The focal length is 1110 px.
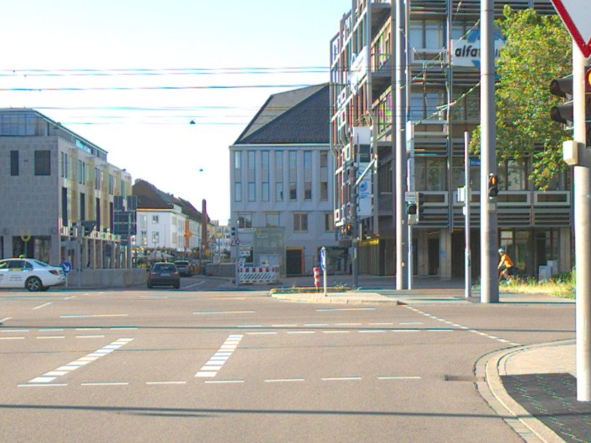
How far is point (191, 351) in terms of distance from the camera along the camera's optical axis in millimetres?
17014

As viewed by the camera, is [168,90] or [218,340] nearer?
[218,340]

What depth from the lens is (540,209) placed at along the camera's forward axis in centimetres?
6588

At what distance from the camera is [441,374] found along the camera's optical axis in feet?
44.7

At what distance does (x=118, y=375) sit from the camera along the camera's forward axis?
44.2 feet

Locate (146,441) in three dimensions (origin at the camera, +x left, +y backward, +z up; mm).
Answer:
(1186, -8876, -1677)

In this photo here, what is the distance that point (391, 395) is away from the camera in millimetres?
11631

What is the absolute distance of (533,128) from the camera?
58.4m

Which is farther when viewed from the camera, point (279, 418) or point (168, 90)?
point (168, 90)

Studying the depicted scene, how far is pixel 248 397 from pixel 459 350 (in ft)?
20.0

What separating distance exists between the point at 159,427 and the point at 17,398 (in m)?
2.46

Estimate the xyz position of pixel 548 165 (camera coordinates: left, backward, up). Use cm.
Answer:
(-1424, -6181, 304)

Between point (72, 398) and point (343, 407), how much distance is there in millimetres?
2831

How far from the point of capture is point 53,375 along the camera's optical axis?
1353 centimetres

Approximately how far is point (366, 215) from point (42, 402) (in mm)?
56235

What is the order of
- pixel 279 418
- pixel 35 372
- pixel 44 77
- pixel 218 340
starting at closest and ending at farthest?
pixel 279 418, pixel 35 372, pixel 218 340, pixel 44 77

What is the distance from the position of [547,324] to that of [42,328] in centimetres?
1015

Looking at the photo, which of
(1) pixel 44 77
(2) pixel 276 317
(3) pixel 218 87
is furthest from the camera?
(3) pixel 218 87

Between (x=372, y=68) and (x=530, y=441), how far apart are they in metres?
59.4

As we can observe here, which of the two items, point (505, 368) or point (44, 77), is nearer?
point (505, 368)

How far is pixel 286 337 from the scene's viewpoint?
1953cm

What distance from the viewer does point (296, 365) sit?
1474cm

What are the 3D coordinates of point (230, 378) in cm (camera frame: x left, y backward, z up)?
(77, -1314, -178)
